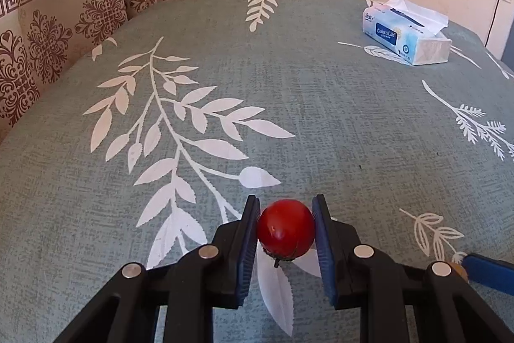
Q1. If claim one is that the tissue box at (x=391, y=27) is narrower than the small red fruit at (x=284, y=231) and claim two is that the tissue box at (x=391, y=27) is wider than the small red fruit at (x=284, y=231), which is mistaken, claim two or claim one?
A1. Claim one

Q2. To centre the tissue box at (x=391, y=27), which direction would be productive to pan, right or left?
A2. Right

